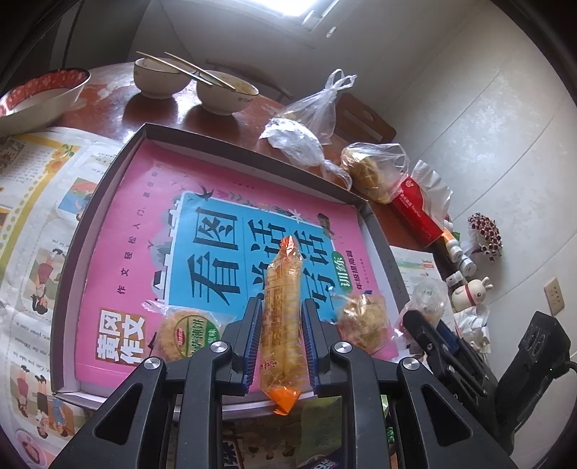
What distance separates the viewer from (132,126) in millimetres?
203

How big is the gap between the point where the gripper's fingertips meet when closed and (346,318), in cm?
6.9

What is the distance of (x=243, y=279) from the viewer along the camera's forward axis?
16.6 centimetres

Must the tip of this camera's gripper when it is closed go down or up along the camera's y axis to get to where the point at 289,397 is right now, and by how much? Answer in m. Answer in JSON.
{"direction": "down", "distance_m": 0.042}

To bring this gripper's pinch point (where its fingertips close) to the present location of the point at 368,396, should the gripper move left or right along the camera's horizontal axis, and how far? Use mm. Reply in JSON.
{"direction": "right", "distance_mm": 26}

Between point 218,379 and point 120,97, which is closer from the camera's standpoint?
point 218,379

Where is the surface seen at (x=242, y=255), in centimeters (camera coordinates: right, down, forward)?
(-3.3, 0.7, 17.8)

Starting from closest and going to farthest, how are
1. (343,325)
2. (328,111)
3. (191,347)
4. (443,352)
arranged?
(191,347) < (443,352) < (343,325) < (328,111)

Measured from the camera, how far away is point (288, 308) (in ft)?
0.402

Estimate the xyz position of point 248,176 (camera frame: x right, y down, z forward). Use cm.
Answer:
(-4.0, -7.8, 23.6)

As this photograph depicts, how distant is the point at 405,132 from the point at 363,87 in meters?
0.365

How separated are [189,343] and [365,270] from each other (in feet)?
0.707

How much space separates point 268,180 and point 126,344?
217 mm

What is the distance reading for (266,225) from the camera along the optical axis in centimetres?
21.0

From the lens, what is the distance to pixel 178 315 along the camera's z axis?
104 mm

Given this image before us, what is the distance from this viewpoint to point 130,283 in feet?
0.384

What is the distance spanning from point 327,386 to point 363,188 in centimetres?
41.2

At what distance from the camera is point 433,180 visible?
1.419ft

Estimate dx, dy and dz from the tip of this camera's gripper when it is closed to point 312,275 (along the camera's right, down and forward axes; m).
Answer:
(0.026, -0.009, 0.076)

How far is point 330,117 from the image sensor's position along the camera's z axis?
0.388 m

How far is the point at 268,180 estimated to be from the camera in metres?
0.251

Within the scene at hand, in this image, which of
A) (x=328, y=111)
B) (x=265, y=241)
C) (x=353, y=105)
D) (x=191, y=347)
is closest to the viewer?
(x=191, y=347)

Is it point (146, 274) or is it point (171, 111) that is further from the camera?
point (171, 111)

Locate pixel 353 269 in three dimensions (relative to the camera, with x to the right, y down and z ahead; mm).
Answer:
(80, 26, 246)

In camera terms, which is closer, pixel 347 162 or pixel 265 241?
pixel 265 241

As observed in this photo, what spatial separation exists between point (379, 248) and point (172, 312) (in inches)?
10.01

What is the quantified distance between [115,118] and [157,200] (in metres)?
0.181
